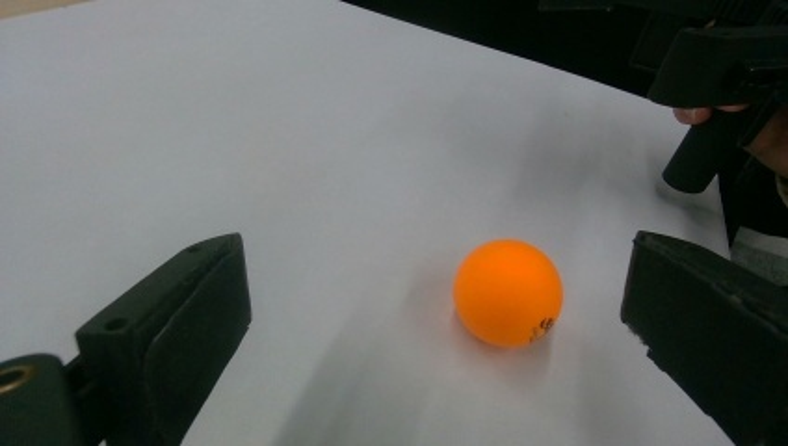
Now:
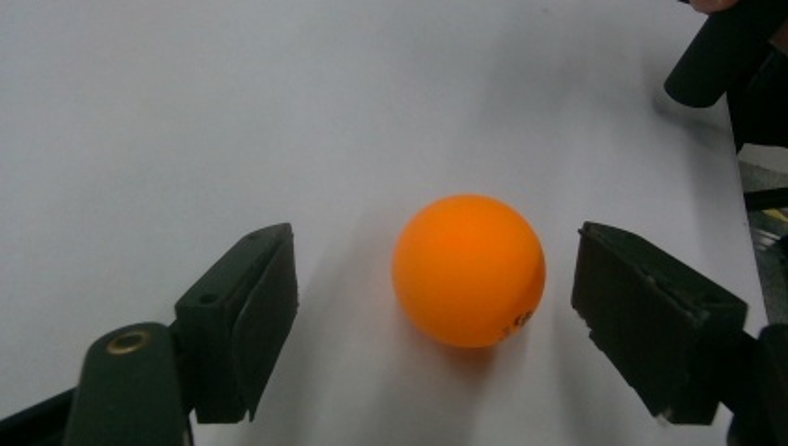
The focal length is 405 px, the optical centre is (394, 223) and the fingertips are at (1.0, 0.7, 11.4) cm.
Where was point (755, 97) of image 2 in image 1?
[740, 188]
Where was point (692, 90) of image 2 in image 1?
[684, 179]
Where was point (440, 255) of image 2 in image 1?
[490, 276]
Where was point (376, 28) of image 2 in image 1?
[435, 123]
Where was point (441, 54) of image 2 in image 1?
[485, 144]
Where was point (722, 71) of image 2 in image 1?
[702, 167]
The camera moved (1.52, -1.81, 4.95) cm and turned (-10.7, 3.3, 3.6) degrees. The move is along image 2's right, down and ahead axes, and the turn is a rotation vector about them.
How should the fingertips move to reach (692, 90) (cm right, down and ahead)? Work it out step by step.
In image 1: (684, 179)
Lens distortion: small
Corrected for the turn = (684, 179) rotated by (10.7, -3.3, -3.6) degrees = (656, 85)
Shift in x = 656 - 692 = -36 px
Pixels from centre = 656 - 394 = 262 px
Depth = (focal length × move right - pixels from centre × move ahead) / shift = (405 × 1.52 - 262 × 4.95) / (-36) = (615.6 - 1296.9) / (-36) = -681.3 / (-36) = 18.9 cm
Right of the camera ≈ 14.1 cm
Down from the camera ≈ -6.3 cm
Offset = (right, down, depth) - fingertips = (14.1, -6.3, 18.9) - (1.0, 0.7, 11.4) = (13.1, -7.0, 7.5) cm
Between the fingers? no
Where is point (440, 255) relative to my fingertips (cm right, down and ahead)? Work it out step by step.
In image 1: (490, 276)
Lens distortion: small
Corrected for the turn = (490, 276) rotated by (10.7, -3.3, -3.6) degrees = (466, 195)
Shift in y = 195 - 255 = -60 px
Pixels from centre = 195 - 223 = -28 px
Depth = (focal length × move down - pixels from centre × move ahead) / shift = (405 × (-1.81) - (-28) × 4.95) / (-60) = (-733.05 - (-138.6)) / (-60) = -594.45 / (-60) = 9.9 cm
Right of the camera = (x - centre x) × depth / focal length = (440 - 394) × 9.9 / 405 = 1.1 cm
Down from the camera = (y - centre y) × depth / focal length = (255 - 223) × 9.9 / 405 = 0.8 cm
Offset = (right, down, depth) - fingertips = (1.1, 0.8, 9.9) - (1.0, 0.7, 11.4) = (0.1, 0.1, -1.5) cm
Between the fingers? yes
